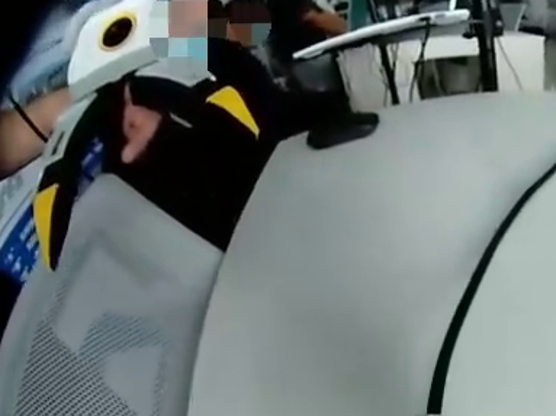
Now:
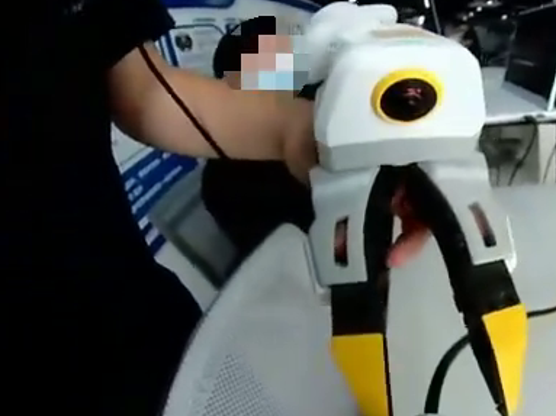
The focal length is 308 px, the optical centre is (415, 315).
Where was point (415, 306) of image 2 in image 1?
[255, 246]
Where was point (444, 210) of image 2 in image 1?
moved
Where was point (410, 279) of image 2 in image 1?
[261, 215]
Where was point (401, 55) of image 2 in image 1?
moved
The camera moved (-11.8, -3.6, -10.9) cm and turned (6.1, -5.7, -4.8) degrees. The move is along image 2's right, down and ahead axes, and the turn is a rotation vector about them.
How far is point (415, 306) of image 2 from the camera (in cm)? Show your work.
Same point in image 1: (255, 246)
Lens distortion: too large to triangulate
Estimated depth ≈ 38.0 cm
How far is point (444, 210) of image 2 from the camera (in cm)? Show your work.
Same point in image 1: it moved, so can't triangulate
Estimated depth ≈ 13.9 cm
